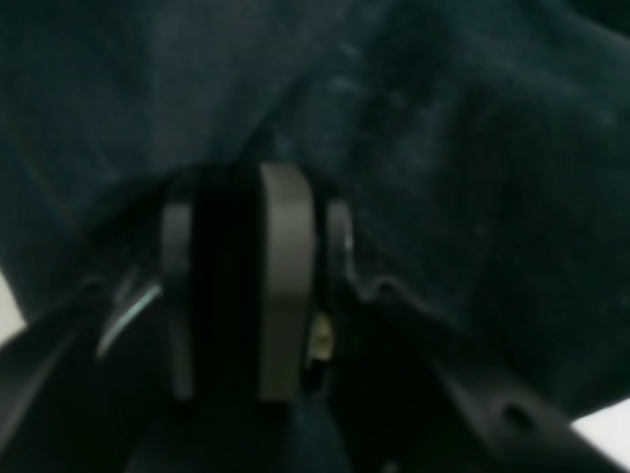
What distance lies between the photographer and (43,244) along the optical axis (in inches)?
3.89

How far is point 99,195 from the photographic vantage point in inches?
4.07

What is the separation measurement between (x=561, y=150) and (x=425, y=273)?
1.76 inches

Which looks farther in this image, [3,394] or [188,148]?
[188,148]

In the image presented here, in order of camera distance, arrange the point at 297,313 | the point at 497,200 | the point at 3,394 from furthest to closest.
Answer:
the point at 497,200, the point at 297,313, the point at 3,394

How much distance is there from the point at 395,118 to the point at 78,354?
94mm

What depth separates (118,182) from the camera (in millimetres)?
105

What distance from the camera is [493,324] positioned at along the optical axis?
0.460ft

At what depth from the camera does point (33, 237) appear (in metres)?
0.10

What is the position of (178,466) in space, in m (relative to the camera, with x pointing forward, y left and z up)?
(0.106, 0.027, -0.046)

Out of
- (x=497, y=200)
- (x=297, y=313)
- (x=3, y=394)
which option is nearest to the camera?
(x=3, y=394)

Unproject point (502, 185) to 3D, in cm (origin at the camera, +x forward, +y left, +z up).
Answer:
(14.0, -4.5, 1.2)

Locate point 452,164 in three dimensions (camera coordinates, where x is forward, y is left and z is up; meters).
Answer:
(0.138, -0.033, 0.017)

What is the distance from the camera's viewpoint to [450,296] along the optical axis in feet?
0.45

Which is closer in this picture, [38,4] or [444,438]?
[444,438]

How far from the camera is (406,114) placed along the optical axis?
13.6 centimetres

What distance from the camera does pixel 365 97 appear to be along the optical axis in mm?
133

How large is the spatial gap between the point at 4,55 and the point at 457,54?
0.10 m

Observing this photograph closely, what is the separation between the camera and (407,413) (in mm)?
75

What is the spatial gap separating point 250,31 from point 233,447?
0.09 meters

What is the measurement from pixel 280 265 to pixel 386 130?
0.194 ft

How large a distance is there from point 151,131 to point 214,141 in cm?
1.4

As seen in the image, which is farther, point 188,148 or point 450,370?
point 188,148
